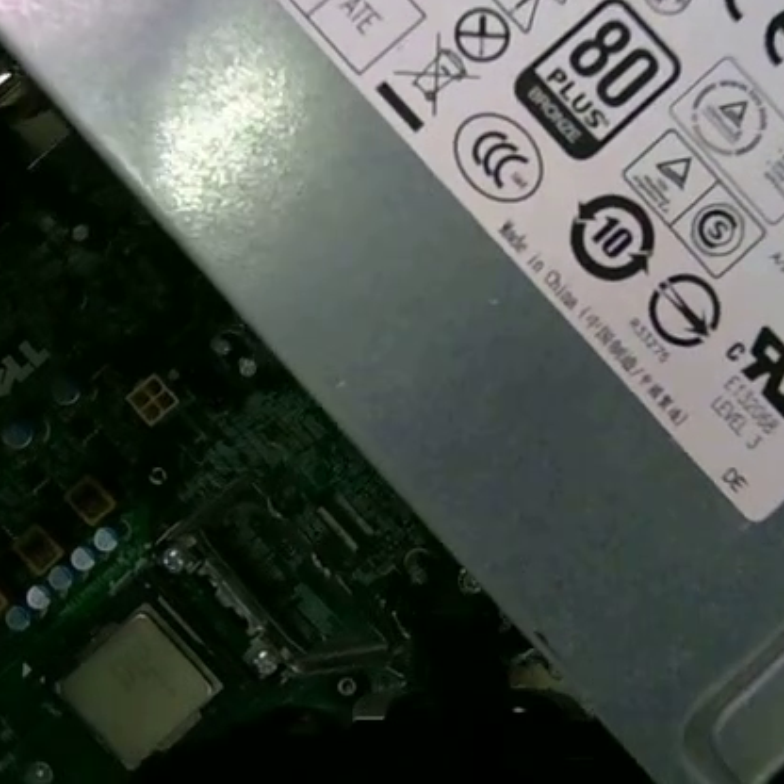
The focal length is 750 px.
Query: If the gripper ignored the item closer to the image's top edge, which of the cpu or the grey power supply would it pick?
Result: The cpu
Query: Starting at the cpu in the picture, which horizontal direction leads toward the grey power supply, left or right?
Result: Right
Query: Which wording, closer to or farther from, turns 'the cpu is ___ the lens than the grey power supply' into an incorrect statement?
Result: Closer to
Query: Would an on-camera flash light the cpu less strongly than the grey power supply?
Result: Yes
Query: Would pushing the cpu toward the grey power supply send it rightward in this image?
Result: Yes
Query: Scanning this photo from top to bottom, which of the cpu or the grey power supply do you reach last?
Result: The cpu
